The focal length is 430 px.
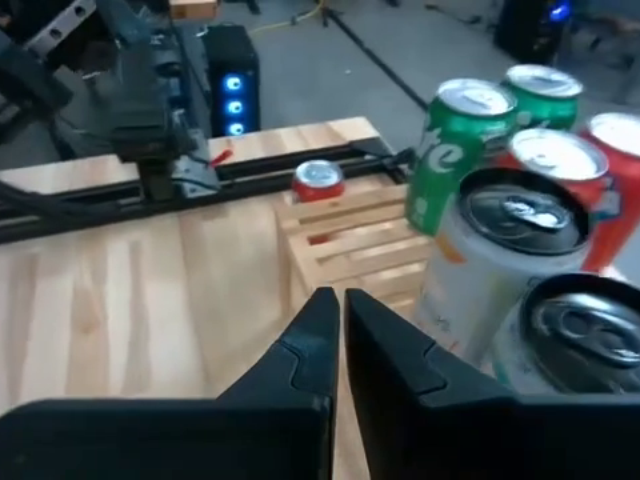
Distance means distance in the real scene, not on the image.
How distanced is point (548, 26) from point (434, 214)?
337.7 cm

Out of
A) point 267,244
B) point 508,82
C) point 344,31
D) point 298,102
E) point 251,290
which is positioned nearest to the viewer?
point 508,82

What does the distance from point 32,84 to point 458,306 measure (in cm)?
26.5

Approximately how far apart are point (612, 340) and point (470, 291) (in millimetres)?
55

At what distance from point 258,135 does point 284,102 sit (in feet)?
6.617

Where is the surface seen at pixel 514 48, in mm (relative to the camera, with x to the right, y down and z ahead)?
(1451, -1433, 3251)

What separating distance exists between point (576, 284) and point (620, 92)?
3453 millimetres

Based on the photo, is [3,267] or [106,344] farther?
[3,267]

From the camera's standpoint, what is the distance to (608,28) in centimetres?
294.8

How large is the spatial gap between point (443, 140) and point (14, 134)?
0.294 m

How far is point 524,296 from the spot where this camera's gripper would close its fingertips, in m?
0.068

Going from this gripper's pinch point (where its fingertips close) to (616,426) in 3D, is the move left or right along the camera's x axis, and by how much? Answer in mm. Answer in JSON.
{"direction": "right", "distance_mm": 16}

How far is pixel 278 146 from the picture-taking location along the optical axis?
783mm

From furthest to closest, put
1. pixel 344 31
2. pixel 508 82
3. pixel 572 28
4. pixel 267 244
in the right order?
pixel 344 31 > pixel 572 28 > pixel 267 244 > pixel 508 82

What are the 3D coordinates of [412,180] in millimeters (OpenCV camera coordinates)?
(77, -50, 366)

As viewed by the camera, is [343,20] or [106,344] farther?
[343,20]

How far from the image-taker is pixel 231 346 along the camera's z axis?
48.8 centimetres

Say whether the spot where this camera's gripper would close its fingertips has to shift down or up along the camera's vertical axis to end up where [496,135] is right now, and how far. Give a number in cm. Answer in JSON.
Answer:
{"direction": "up", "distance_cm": 9.1}

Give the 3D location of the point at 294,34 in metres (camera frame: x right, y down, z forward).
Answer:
(-0.217, -1.710, 3.562)

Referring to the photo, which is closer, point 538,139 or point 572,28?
point 538,139

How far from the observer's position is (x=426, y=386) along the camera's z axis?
6.1 cm

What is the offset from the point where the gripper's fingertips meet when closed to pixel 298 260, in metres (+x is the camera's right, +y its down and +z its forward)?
(-0.026, -0.001, 0.251)

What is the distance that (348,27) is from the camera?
371.1cm

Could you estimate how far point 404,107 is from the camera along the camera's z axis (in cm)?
269.2

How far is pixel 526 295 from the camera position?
14.3cm

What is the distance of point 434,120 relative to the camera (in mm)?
317

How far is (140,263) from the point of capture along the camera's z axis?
571 millimetres
